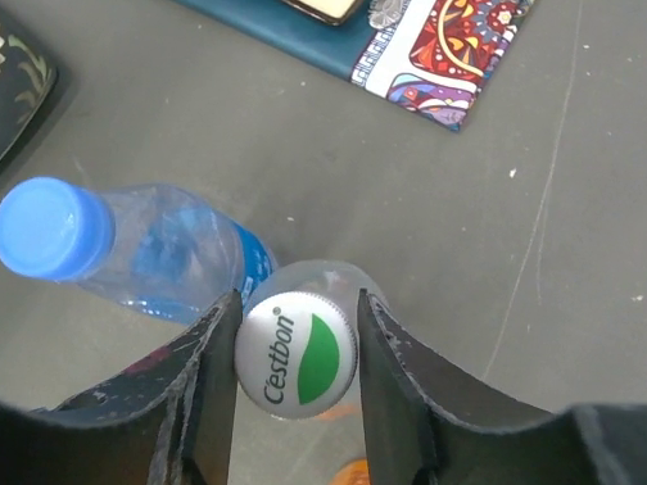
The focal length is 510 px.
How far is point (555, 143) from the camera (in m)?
0.349
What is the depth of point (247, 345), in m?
0.129
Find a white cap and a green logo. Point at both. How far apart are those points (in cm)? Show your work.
White cap: pixel (295, 343), depth ≈ 13.0 cm
Green logo: pixel (321, 356), depth ≈ 13.0 cm
Gap in the image plane ≈ 0.7 cm
Depth gap = 13.0 - 13.0 = 0.0 cm
Straight-line distance = √(gap in the image plane² + depth gap²) = √(0.7² + 0.0²) = 0.7 cm
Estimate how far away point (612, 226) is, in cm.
33.3
